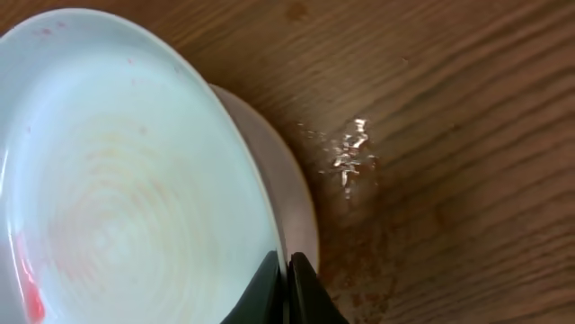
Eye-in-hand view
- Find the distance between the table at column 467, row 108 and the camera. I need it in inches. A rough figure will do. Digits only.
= 6
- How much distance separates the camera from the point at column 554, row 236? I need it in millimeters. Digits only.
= 132
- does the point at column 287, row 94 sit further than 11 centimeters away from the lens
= yes
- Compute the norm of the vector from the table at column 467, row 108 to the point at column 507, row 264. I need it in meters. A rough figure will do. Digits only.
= 0.08
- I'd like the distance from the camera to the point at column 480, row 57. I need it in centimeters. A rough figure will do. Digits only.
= 14
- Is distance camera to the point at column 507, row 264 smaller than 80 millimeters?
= no
